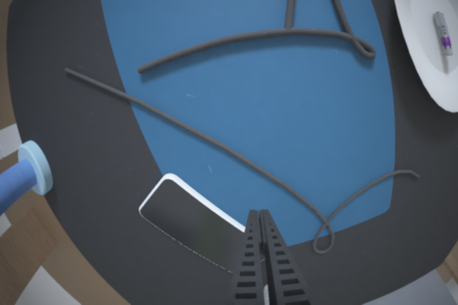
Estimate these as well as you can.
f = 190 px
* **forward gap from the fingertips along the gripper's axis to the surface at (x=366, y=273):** 3.6 centimetres
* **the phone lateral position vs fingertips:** left: 6.4 centimetres
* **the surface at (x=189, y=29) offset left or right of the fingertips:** left: 5.4 centimetres
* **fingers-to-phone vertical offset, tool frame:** down: 4.5 centimetres
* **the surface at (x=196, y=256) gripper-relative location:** left: 7.6 centimetres, then down: 12.0 centimetres, then forward: 4.6 centimetres
